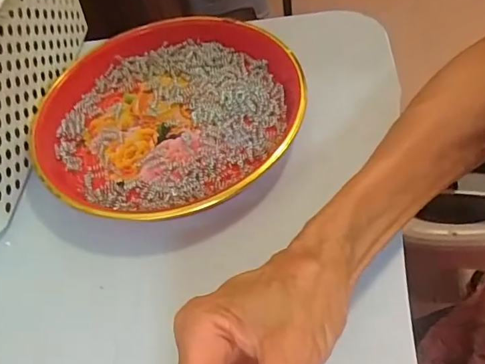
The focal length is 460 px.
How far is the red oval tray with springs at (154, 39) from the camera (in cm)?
38.9
